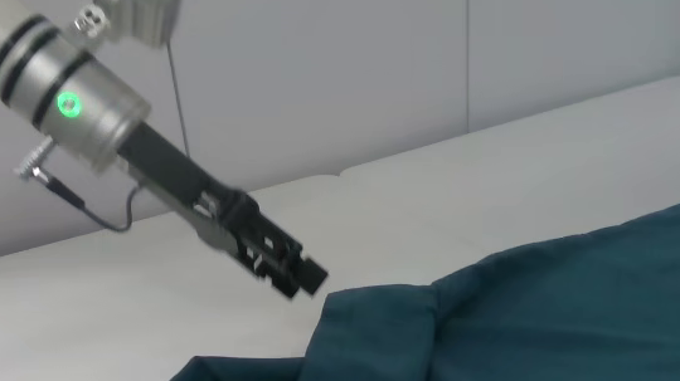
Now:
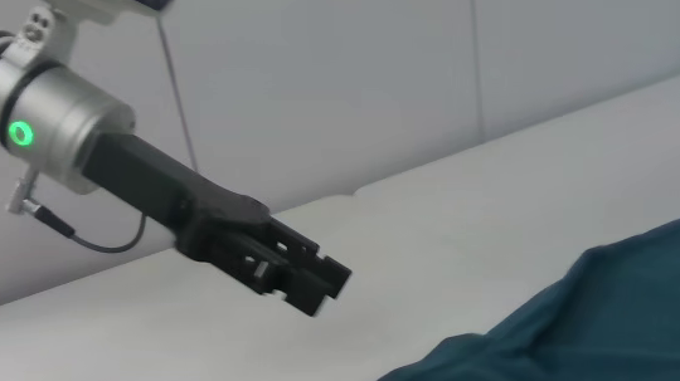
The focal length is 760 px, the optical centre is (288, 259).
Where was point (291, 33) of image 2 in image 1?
[287, 10]
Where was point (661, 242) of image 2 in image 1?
[634, 233]
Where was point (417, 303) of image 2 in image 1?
[397, 278]
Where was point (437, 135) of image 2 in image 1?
[423, 123]
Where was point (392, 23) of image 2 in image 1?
[386, 8]
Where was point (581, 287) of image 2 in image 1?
[555, 270]
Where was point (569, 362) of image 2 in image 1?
[541, 337]
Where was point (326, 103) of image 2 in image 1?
[317, 83]
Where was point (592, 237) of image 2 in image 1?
[568, 225]
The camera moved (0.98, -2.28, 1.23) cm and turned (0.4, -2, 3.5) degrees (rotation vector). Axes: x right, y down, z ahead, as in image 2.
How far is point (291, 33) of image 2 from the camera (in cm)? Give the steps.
Match in image 1: (287, 10)
Lens distortion: small
With the camera's turn undone = (287, 10) rotated by (-0.4, 2, -3.5) degrees = (298, 16)
Disparity in y = 16 - 33 = -17 px
Pixels from centre = 16 - 259 = -243 px
Depth = (focal length * move down - pixels from centre * move ahead) / disparity = (760 * (-2.28) - (-243) * 1.23) / (-17) = (-1732.8 - (-298.89)) / (-17) = -1433.91 / (-17) = 84.3 cm
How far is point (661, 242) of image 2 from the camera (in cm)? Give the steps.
Match in image 1: (634, 233)
Lens distortion: small
With the camera's turn undone = (634, 233) rotated by (-0.4, 2, -3.5) degrees = (664, 216)
Disparity in y = 216 - 242 = -26 px
Pixels from centre = 216 - 259 = -43 px
Depth = (focal length * move down - pixels from centre * move ahead) / disparity = (760 * (-2.28) - (-43) * 1.23) / (-26) = (-1732.8 - (-52.89)) / (-26) = -1679.91 / (-26) = 64.6 cm
